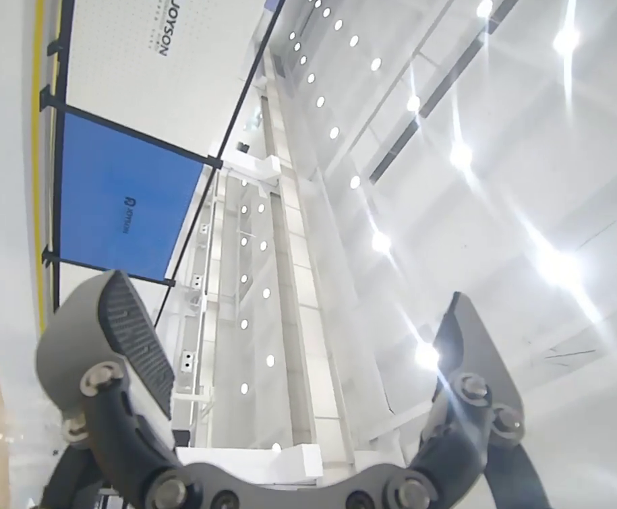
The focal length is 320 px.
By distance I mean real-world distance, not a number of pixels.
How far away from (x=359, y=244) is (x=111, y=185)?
4.372 m

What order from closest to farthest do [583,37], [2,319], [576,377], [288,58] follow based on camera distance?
[2,319]
[576,377]
[583,37]
[288,58]

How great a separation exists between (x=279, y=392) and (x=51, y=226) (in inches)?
165.38

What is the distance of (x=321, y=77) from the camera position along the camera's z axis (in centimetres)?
748.8

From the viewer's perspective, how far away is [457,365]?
0.295ft

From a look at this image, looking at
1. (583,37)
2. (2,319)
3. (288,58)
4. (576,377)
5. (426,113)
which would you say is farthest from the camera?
(288,58)

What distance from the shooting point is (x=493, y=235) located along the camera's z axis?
4.487 meters

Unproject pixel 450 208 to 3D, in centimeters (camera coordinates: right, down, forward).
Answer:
(213.4, -68.3, 500.1)

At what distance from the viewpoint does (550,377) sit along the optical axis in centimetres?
366.2

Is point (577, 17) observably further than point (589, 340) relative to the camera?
Yes

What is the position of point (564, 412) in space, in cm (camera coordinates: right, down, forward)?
(286.5, 175.4, 344.9)

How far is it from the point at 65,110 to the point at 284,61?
25.163 ft

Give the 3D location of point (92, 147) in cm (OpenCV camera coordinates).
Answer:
(-150.9, -75.4, 218.6)

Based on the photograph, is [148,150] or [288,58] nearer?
[148,150]

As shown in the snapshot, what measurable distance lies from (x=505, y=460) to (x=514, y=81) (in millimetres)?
5967

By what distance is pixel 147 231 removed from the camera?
2722 millimetres

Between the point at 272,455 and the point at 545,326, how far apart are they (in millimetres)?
3974

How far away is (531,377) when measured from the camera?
3.776m

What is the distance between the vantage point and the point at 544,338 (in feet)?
12.461

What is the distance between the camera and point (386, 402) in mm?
4810

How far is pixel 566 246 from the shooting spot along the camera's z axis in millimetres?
3936

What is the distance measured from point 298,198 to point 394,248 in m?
2.610

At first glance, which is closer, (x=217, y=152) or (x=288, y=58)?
(x=217, y=152)
